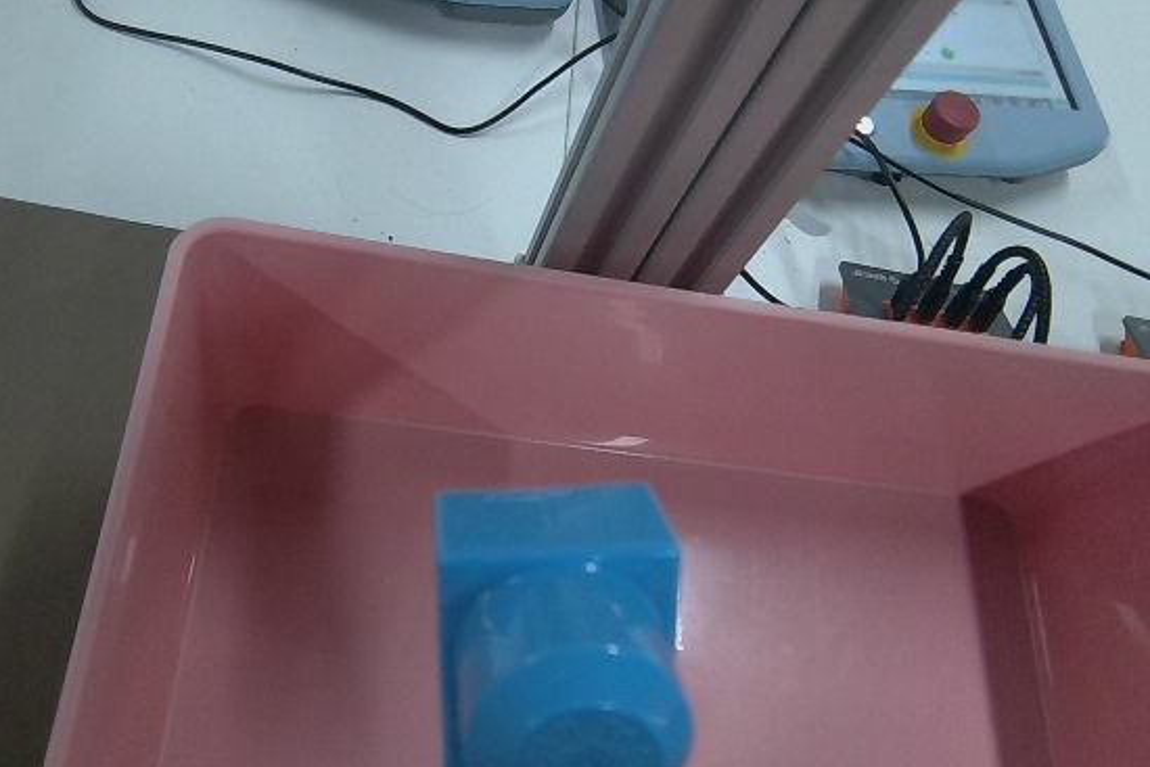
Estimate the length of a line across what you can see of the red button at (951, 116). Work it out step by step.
Physical size ~ 2.9 cm
Opposite edges: (935, 138), (967, 96)
Apparent size = sqrt((967 - 935)**2 + (138 - 96)**2) = 53 px
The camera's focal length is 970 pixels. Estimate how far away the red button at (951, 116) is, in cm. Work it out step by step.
Depth = focal length * physical size / apparent size = 970 * 2.9 / 53 = 53.1 cm
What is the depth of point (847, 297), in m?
0.525
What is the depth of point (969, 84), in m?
0.602
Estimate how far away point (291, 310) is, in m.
0.291
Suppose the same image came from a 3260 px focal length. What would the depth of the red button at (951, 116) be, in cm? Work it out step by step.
Depth = focal length * physical size / apparent size = 3260 * 2.9 / 53 = 178.4 cm
